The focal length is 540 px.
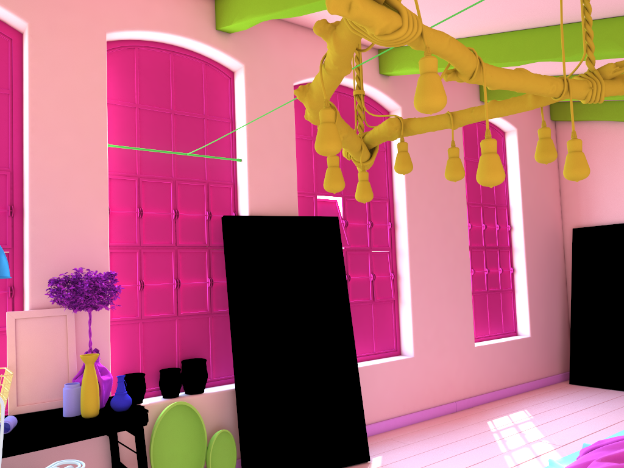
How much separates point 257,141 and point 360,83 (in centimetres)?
191

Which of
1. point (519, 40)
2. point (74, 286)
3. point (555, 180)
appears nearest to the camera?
point (74, 286)

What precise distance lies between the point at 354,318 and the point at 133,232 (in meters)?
2.52

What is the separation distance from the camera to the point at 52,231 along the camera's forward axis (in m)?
3.86

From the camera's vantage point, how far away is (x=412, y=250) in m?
6.10

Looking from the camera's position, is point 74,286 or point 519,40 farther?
point 519,40

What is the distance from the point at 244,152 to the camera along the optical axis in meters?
4.92

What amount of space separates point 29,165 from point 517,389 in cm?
620

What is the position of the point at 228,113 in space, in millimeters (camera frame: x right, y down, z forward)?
(-779, -1191, 5058)

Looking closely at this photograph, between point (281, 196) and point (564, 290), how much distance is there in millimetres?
5110

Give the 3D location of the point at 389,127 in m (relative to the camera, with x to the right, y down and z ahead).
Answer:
(0.43, -0.62, 2.96)

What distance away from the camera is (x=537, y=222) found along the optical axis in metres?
7.69

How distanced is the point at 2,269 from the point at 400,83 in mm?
4640

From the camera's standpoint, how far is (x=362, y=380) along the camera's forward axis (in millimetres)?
5502

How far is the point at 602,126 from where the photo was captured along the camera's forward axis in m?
7.65

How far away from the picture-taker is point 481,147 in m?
1.98

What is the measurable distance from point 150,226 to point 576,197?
6.28 metres

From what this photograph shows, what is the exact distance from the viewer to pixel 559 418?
230 inches

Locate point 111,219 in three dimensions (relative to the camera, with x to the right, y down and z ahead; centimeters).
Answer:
(-161, -17, 433)

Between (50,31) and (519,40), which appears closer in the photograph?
(50,31)

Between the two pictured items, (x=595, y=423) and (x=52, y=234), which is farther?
(x=595, y=423)

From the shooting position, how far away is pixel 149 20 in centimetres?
442

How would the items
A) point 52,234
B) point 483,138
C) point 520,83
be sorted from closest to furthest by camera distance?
1. point 520,83
2. point 52,234
3. point 483,138
